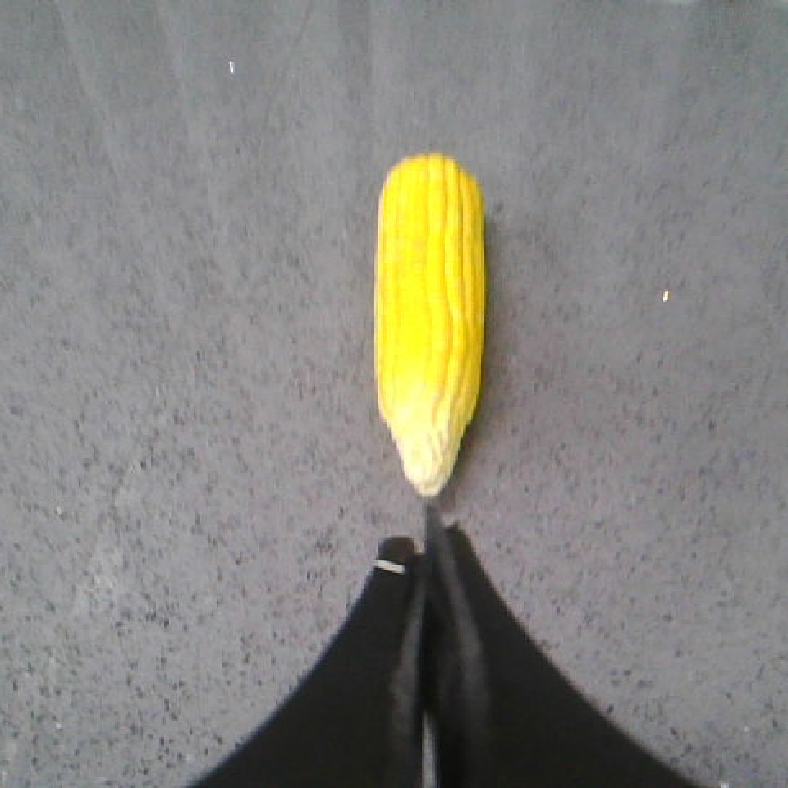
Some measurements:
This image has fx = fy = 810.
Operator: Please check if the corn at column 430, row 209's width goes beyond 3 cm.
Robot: Yep.
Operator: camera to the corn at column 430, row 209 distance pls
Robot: Close to 362 mm.
